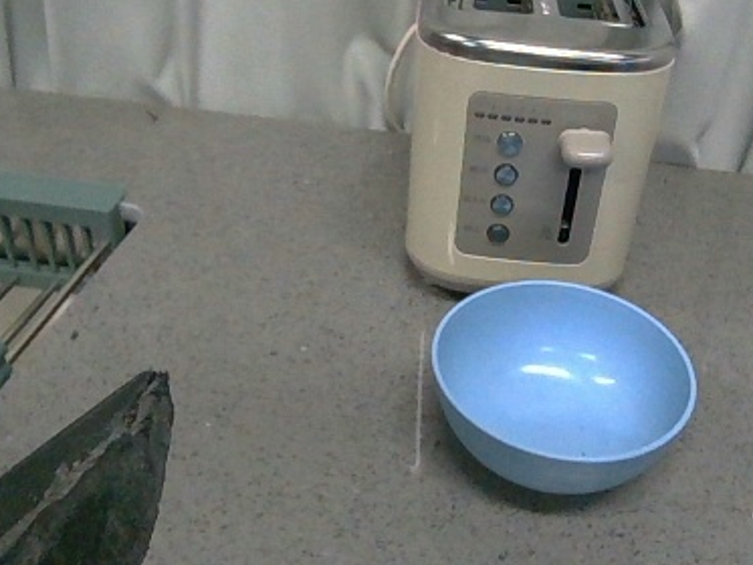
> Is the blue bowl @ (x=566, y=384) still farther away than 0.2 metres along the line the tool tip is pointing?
Yes.
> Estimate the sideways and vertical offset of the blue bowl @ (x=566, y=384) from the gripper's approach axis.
Right 73 millimetres / down 232 millimetres.
